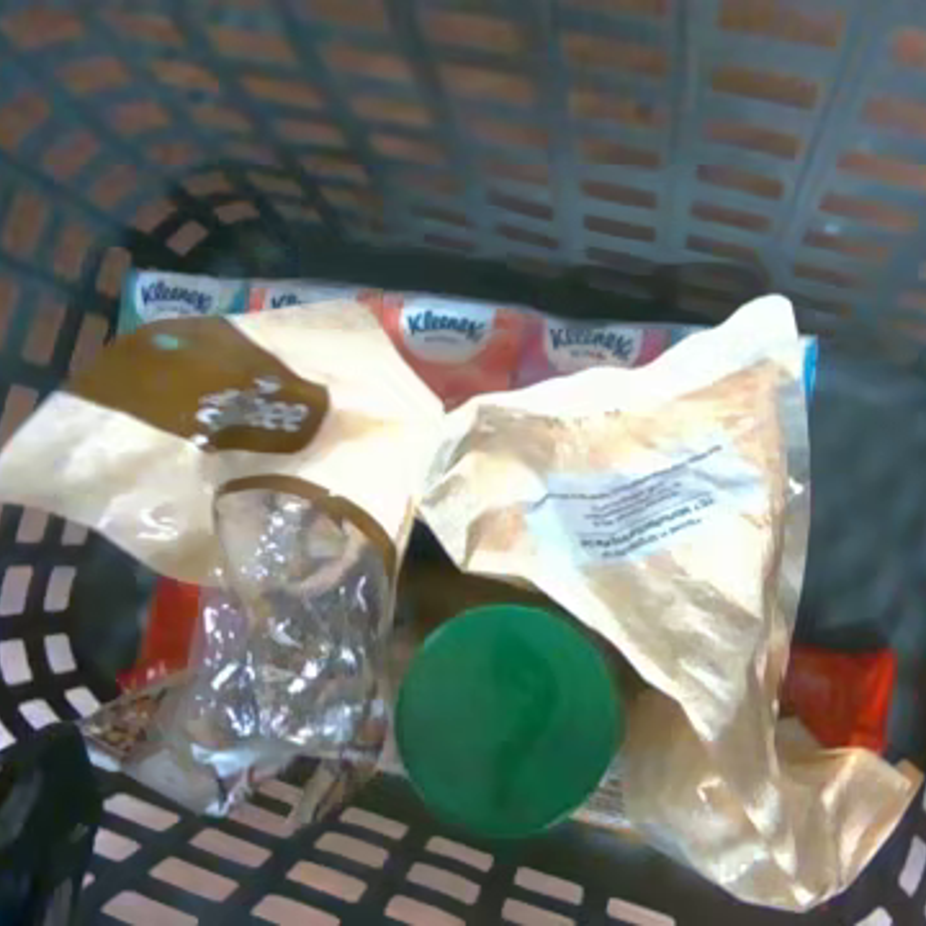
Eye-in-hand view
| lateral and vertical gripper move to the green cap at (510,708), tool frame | left by 1 centimeter, down by 9 centimeters |
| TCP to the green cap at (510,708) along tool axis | 12 centimeters |
